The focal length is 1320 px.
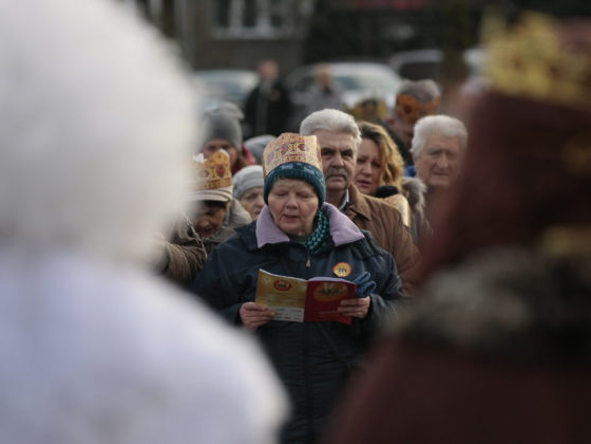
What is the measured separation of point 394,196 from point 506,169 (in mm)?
5599

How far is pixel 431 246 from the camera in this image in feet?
7.00

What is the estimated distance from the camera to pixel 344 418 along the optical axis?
219cm

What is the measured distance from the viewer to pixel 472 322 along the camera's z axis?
1.98 metres

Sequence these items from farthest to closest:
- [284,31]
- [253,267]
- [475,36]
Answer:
[284,31]
[475,36]
[253,267]

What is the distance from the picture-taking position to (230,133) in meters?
9.13

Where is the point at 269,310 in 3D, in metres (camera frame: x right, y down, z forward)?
(-0.11, 0.37, 5.50)

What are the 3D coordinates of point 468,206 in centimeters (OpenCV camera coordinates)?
(27, -2, 205)

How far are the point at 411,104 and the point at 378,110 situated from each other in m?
1.04

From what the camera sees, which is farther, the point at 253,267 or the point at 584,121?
the point at 253,267

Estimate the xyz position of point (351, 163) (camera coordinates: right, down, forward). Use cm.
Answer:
(30, -32, 712)

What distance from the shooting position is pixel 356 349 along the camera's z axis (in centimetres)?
573

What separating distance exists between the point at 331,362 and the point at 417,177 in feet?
10.1

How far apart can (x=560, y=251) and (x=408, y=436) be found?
36cm

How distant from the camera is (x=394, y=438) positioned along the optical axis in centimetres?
203

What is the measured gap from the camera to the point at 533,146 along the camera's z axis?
2.00 meters

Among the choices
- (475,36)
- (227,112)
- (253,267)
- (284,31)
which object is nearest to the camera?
(253,267)

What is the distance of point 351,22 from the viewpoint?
42026 mm

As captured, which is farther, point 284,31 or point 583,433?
point 284,31

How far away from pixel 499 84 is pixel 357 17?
4075 cm

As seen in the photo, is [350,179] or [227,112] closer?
[350,179]

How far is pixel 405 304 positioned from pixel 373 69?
24070 mm

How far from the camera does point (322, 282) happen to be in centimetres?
544
